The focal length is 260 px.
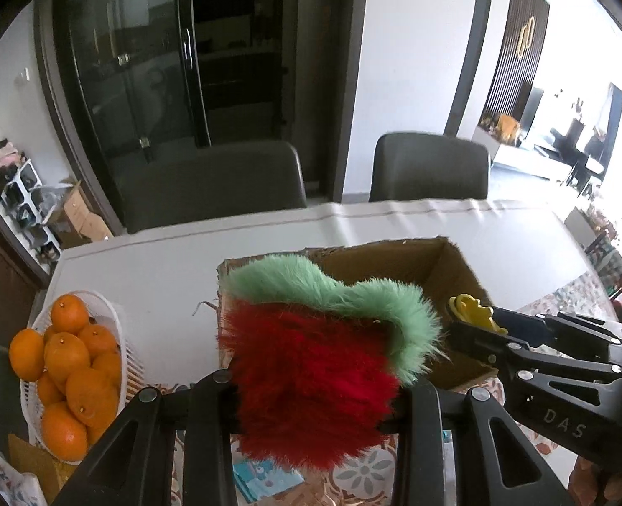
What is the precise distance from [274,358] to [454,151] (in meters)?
0.669

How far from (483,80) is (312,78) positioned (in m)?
2.006

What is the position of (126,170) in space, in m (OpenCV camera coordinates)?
(-1.095, -0.504, 1.180)

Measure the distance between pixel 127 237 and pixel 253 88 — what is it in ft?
4.389

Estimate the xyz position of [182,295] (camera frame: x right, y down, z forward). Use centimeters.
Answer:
(-20.2, 6.4, 36.2)

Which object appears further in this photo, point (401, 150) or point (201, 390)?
point (401, 150)

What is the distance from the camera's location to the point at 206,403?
63 millimetres

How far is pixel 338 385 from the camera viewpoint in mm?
61

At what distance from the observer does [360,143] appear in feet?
4.232

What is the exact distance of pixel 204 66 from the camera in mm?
1138

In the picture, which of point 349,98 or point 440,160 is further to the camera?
point 349,98

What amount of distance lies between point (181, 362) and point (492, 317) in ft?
1.164

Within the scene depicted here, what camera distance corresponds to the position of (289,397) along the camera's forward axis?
60 millimetres

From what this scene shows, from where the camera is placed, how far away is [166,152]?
3.893ft

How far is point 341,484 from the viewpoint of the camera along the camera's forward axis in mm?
207

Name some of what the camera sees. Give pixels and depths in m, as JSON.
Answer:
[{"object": "table", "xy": [504, 230], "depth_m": 0.486}, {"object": "yellow toy", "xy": [475, 314], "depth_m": 0.132}, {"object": "open cardboard box", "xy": [400, 260], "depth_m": 0.255}]

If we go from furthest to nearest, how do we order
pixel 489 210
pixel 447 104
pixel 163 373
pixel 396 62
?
pixel 447 104 > pixel 396 62 > pixel 489 210 > pixel 163 373

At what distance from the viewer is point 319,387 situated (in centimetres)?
6.0
